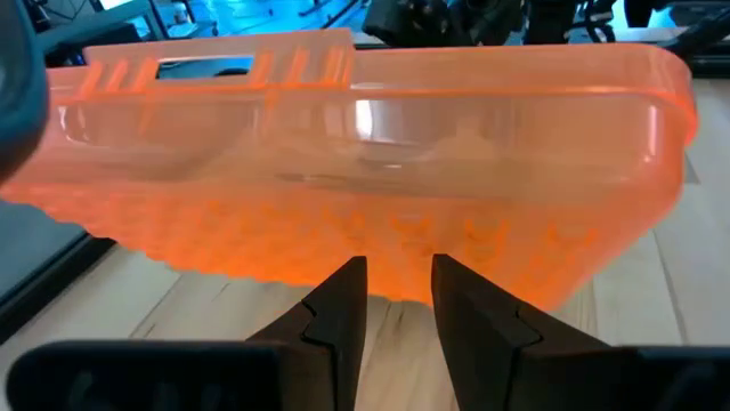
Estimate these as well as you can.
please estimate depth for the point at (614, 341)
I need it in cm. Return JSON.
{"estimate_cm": 22}
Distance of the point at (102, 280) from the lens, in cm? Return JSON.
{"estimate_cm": 32}
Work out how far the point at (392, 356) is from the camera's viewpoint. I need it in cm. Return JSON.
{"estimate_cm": 23}
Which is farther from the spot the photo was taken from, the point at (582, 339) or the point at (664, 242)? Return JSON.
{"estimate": "point at (664, 242)"}
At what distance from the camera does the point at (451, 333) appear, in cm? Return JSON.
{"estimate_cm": 9}
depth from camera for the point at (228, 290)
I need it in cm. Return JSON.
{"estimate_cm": 29}
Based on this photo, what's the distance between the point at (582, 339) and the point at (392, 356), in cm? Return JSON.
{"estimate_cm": 19}
